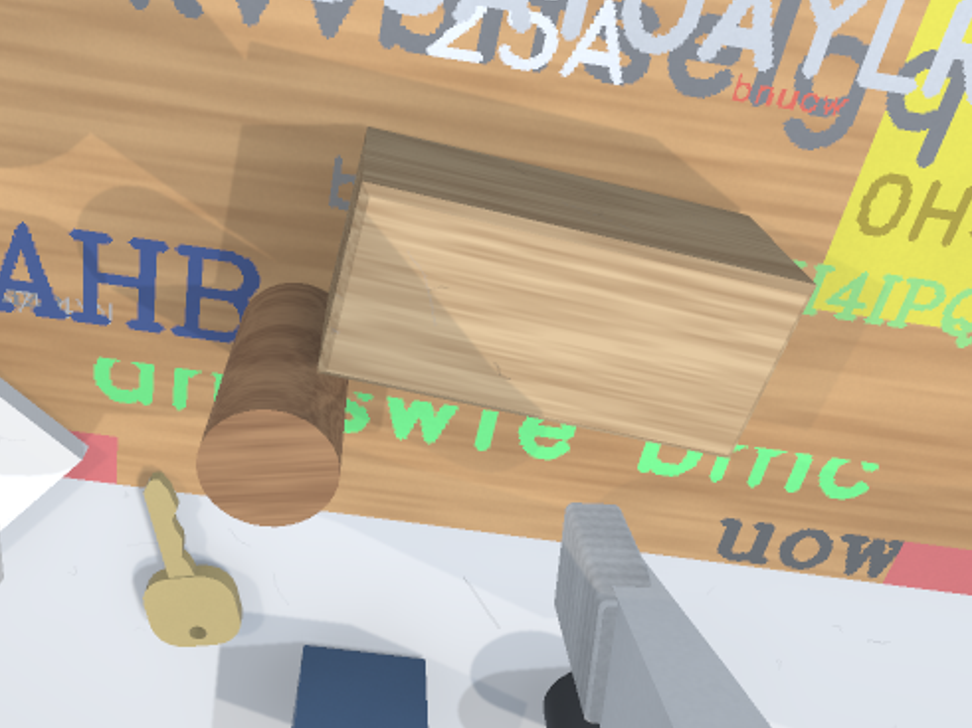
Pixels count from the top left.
Prompt: I need the approach-axis distance from the fingertips to the block at (557, 295).
Response: It's 0.011 meters.

Prompt: Fingertips to the cube at (359, 715): how far?
Response: About 0.082 meters from the cube at (359, 715).

Prompt: left or right to line up w/ the block at (557, 295)?
Response: Right, as far as I can tell.

Prompt: What is the remaining forward travel for the fingers to reach the key?
Response: 0.051 meters forward.

Prompt: Is the spot at pixel (426, 422) on the gripper's right or left side?
Response: Looks like right.

Prompt: For alignment with the key, is a rightward move of the end effector required?
Response: no

Prompt: For the next grasp on the spot at pixel (24, 26), shift left or shift right?
Response: Left.

